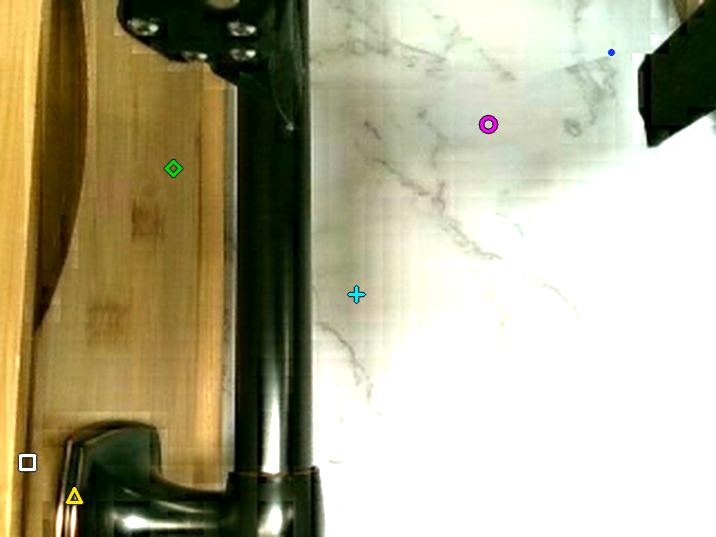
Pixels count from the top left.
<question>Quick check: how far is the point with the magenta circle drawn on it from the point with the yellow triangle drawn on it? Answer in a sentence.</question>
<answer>That's roughly 8in.</answer>
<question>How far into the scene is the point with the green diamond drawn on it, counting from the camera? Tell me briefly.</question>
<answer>Around 10in.</answer>
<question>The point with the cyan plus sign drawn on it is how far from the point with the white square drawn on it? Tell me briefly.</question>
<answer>6in</answer>
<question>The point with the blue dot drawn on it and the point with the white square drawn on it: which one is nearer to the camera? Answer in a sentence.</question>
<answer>The point with the white square drawn on it is closer.</answer>
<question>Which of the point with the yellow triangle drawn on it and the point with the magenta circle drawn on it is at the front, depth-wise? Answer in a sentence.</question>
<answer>That would be the point with the yellow triangle drawn on it.</answer>
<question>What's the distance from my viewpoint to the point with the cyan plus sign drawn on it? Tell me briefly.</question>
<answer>Looks like 11in.</answer>
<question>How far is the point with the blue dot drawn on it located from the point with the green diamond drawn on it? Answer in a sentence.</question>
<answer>My estimate is 7in.</answer>
